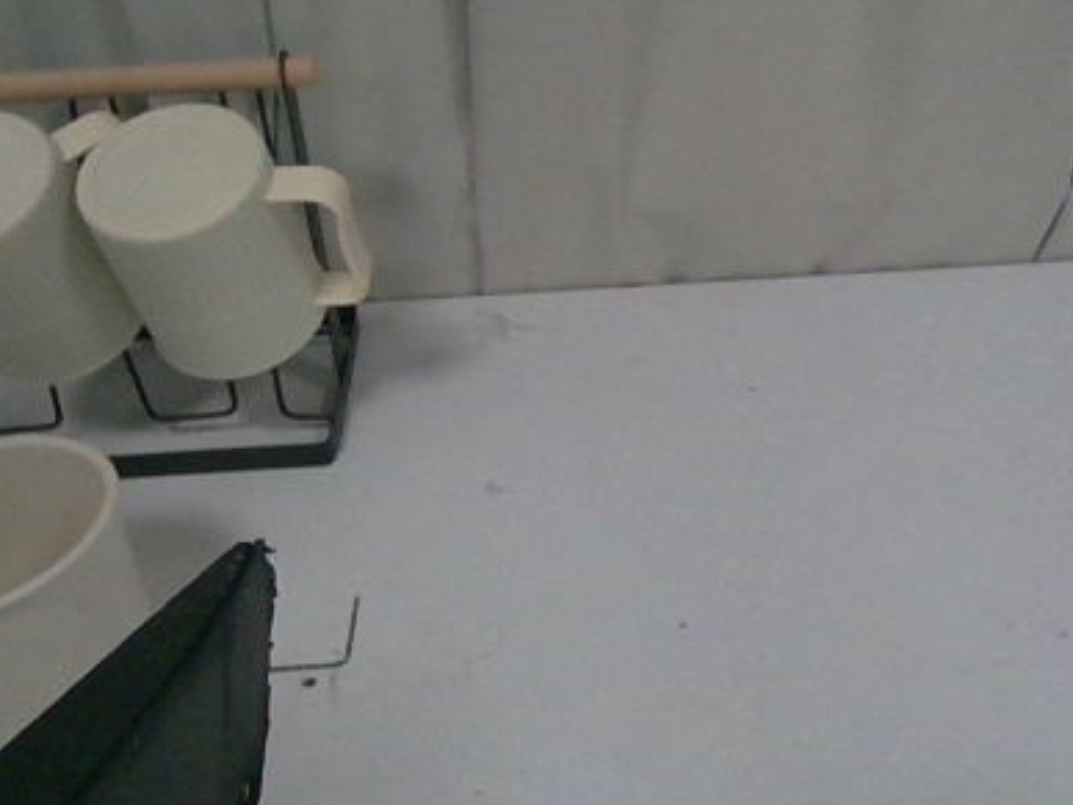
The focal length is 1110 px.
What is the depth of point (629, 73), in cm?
56.9
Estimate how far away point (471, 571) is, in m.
0.463
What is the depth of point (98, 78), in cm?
49.1
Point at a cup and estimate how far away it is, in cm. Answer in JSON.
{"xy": [183, 197], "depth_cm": 42.8}
